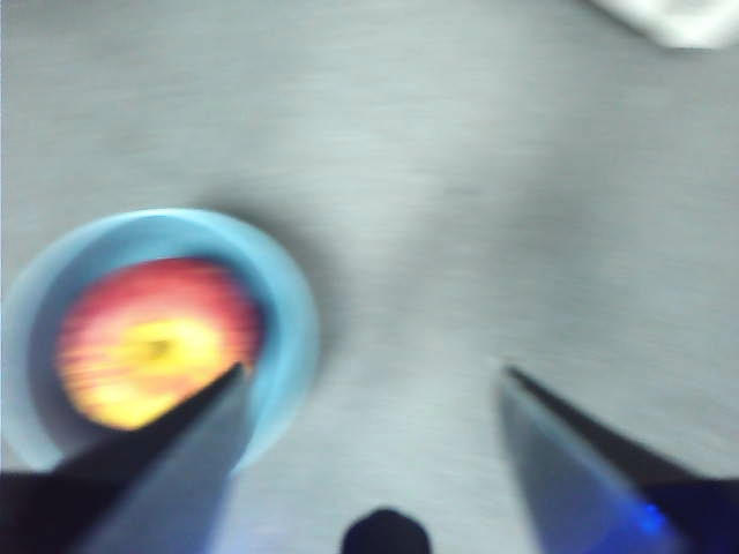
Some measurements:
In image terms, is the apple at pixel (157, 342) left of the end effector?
yes
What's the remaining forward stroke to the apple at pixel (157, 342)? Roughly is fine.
0.08 m
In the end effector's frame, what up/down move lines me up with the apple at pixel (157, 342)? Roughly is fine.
0.03 m down
